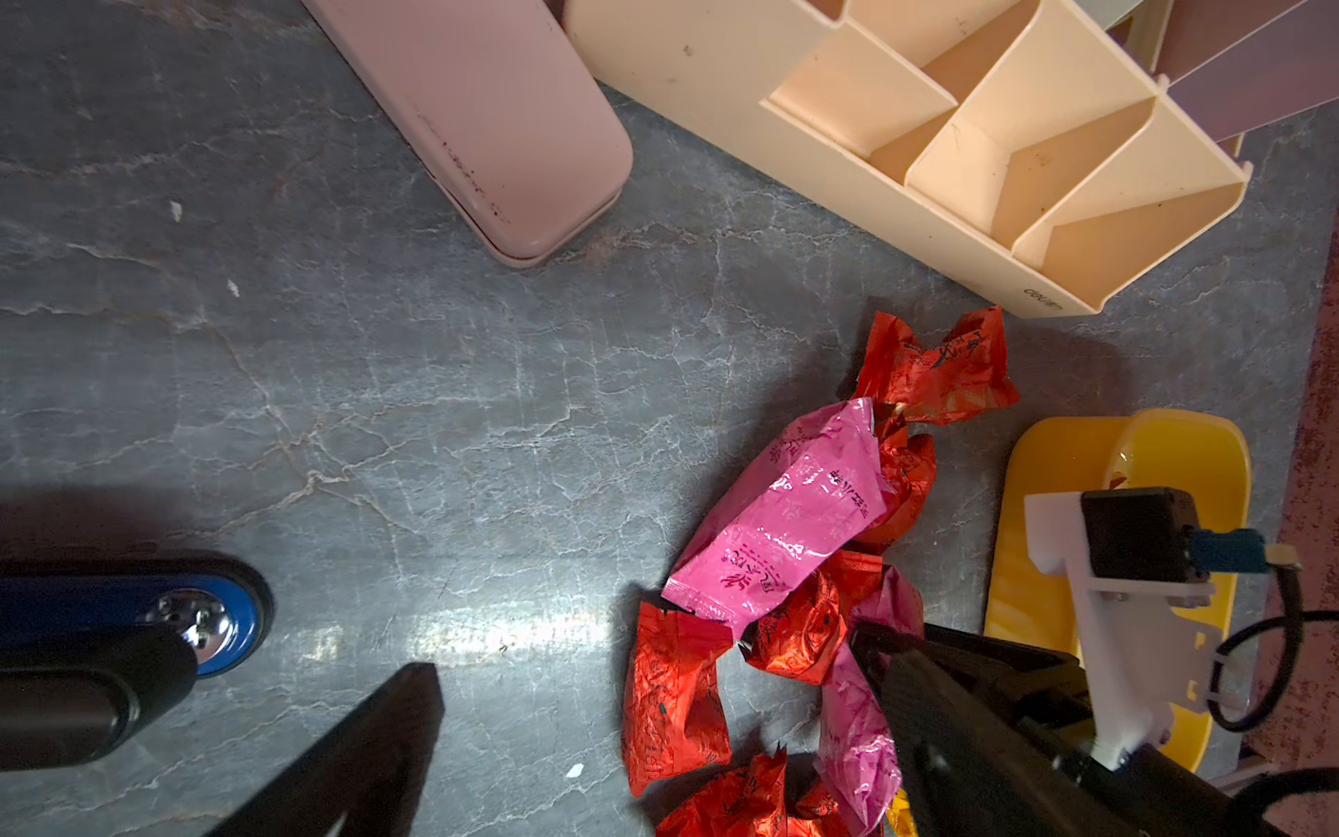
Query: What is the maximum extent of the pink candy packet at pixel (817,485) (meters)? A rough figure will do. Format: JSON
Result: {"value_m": 0.12}
